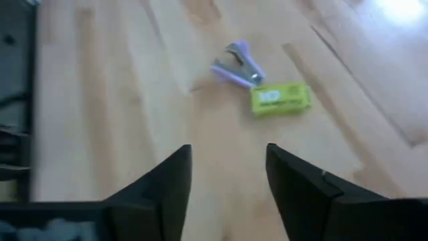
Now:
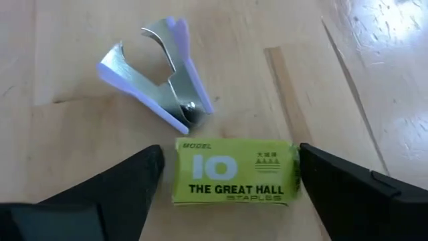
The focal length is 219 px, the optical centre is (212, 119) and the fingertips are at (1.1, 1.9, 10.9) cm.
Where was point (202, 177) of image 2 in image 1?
[264, 100]
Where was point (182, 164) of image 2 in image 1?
[254, 97]
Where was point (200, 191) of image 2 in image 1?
[265, 105]
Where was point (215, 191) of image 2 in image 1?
[271, 105]
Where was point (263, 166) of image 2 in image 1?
[292, 92]
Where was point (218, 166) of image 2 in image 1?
[271, 95]
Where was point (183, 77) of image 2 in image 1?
[248, 64]
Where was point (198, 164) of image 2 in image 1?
[262, 95]
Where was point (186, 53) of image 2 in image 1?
[247, 54]
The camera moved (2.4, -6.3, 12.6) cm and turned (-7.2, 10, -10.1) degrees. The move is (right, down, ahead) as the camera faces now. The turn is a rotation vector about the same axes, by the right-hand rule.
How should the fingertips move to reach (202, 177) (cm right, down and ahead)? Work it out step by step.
Same point in image 1: (264, 100)
Lens distortion: small
Without the rotation = (264, 100) rotated by (7.2, -10, 10.1) degrees = (230, 79)
Parallax in y = 79 - 177 = -98 px
Pixels from centre = 79 - 119 = -40 px
Depth = (focal length * move down - pixels from centre * move ahead) / parallax = (219 * (-6.3) - (-40) * 12.6) / (-98) = (-1379.7 - (-504)) / (-98) = -875.7 / (-98) = 8.9 cm
Right of the camera = (x - centre x) * depth / focal length = (202 - 212) * 8.9 / 219 = -0.4 cm
Down from the camera = (y - centre y) * depth / focal length = (177 - 119) * 8.9 / 219 = 2.4 cm
From the fingertips = (right, down, depth) - fingertips = (-0.4, 2.4, 8.9) - (1.1, 1.9, 10.9) = (-1.5, 0.5, -2.0) cm
Between the fingers? yes
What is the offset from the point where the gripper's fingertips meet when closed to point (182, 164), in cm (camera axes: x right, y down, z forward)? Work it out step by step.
Same point in image 1: (254, 97)
Lens distortion: small
Without the rotation = (254, 97) rotated by (7.2, -10, 10.1) degrees = (221, 74)
Parallax in y = 74 - 164 = -90 px
Pixels from centre = 74 - 119 = -45 px
Depth = (focal length * move down - pixels from centre * move ahead) / parallax = (219 * (-6.3) - (-45) * 12.6) / (-90) = (-1379.7 - (-567)) / (-90) = -812.7 / (-90) = 9.0 cm
Right of the camera = (x - centre x) * depth / focal length = (182 - 212) * 9.0 / 219 = -1.2 cm
Down from the camera = (y - centre y) * depth / focal length = (164 - 119) * 9.0 / 219 = 1.8 cm
From the fingertips = (right, down, depth) - fingertips = (-1.2, 1.8, 9.0) - (1.1, 1.9, 10.9) = (-2.3, -0.1, -1.9) cm
Between the fingers? maybe
